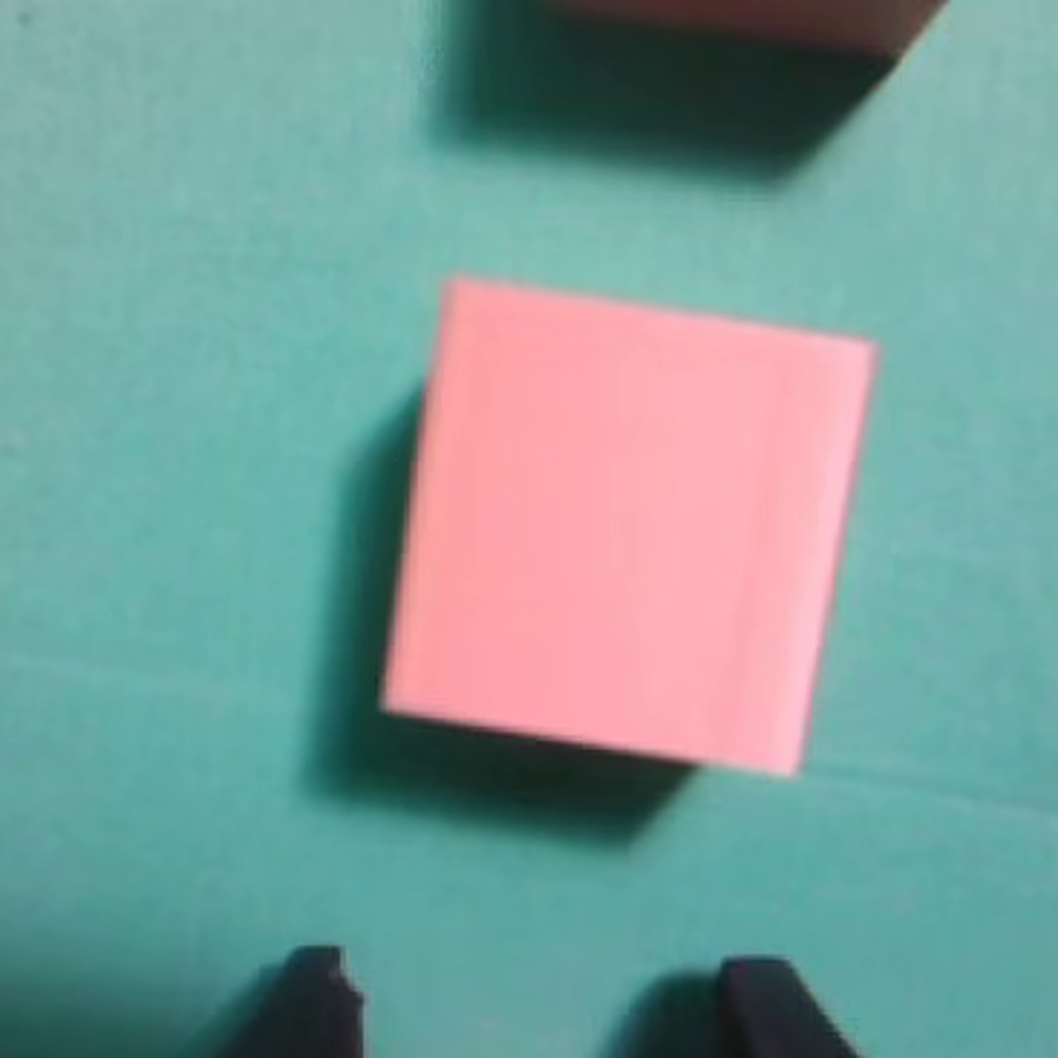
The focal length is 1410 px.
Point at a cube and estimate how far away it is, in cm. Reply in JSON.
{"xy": [635, 474], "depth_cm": 9.9}
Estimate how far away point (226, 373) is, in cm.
12.7
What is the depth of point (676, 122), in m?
0.124
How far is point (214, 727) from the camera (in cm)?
13.0
